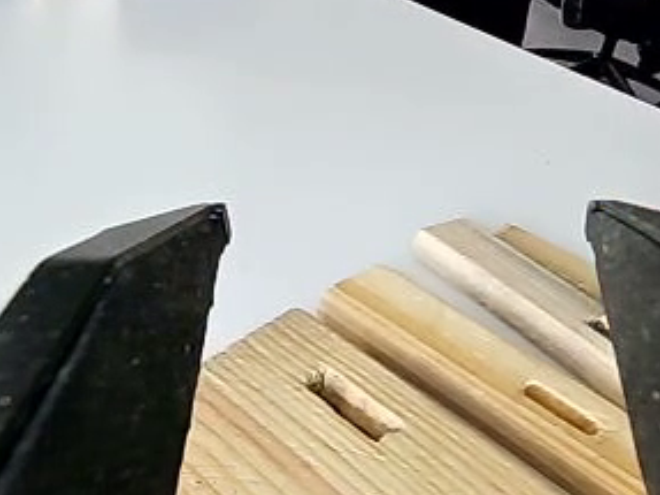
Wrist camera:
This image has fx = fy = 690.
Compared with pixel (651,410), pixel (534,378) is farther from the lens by 8.2 inches.
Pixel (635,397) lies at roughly 3.3 inches from the camera.
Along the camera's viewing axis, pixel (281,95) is 19.8 inches out.
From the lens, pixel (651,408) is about 3.1 inches away.
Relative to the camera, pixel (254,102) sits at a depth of 19.3 inches.
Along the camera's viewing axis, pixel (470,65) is 24.3 inches out.
